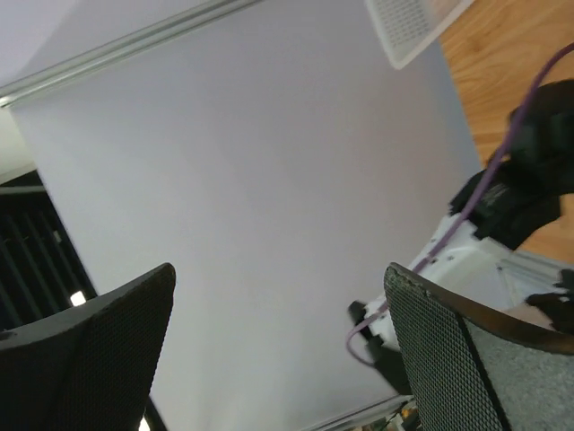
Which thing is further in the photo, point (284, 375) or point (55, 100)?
point (284, 375)

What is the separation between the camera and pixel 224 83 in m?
0.783

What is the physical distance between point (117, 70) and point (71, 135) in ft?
0.591

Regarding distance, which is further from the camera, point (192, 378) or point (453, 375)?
point (192, 378)

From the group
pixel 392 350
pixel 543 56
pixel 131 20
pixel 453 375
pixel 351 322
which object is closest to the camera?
pixel 453 375

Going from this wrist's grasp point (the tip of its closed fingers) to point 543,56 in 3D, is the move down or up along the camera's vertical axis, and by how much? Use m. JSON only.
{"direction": "up", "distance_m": 0.255}

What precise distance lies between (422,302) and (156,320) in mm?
92

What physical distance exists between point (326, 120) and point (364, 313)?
481 mm

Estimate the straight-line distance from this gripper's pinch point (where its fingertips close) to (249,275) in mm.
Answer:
703

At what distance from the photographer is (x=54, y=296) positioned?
6.956 feet

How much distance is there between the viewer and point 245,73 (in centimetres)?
78.2

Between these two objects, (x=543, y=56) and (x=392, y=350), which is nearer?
(x=392, y=350)

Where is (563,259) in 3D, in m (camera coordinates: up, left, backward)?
(-0.086, -0.522, -0.638)

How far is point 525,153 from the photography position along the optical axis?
349 millimetres

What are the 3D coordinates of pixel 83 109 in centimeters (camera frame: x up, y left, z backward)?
(23.4, 44.8, -77.4)

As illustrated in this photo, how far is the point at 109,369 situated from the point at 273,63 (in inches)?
31.04

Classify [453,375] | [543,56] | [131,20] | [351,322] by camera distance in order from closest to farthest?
[453,375] → [543,56] → [131,20] → [351,322]

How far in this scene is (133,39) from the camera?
740 millimetres

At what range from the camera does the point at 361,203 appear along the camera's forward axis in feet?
2.719

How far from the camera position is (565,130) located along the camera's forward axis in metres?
0.320

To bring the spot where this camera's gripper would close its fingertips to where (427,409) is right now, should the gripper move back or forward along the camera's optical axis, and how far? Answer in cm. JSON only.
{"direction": "back", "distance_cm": 4.2}

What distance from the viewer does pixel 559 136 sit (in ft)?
1.061

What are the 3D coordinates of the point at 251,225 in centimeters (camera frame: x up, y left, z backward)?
(-2.8, 7.4, -82.4)

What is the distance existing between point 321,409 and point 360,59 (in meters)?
0.856

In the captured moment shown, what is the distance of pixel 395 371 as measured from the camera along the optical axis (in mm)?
437

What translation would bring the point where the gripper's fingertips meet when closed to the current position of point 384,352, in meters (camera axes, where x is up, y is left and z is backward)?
(-0.149, -0.125, -0.275)

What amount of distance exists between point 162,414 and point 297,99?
33.14 inches
